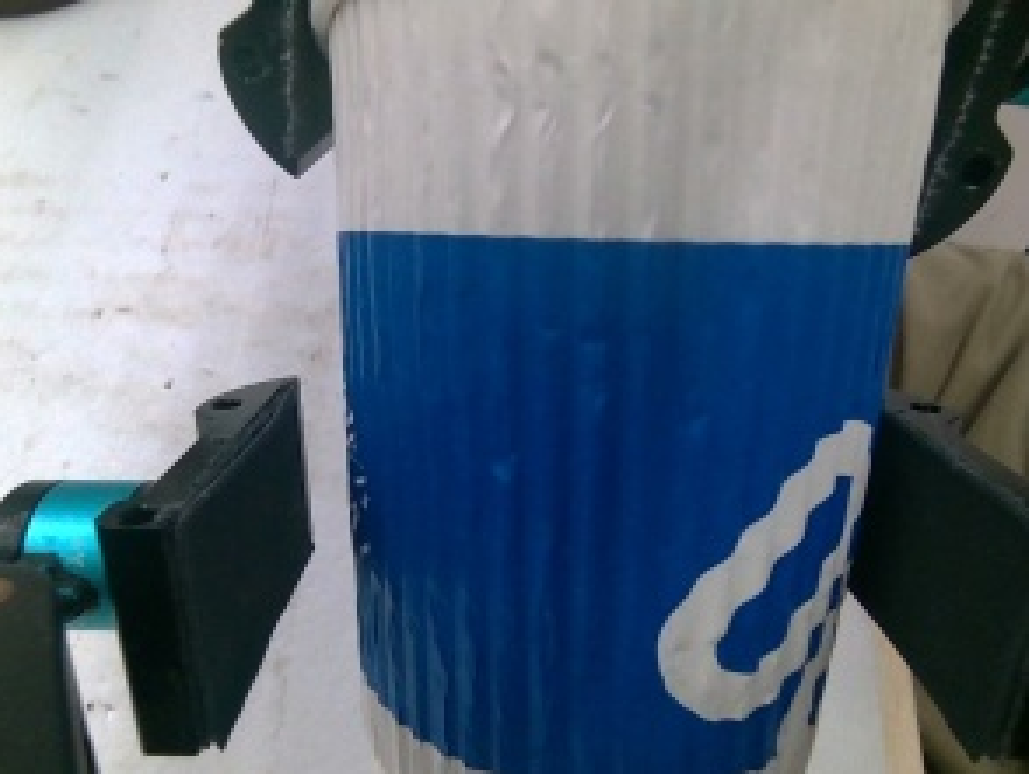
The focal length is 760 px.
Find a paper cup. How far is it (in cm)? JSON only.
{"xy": [628, 166], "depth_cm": 5.4}
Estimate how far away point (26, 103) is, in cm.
23.5
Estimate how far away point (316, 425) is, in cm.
20.0
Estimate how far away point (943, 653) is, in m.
0.07
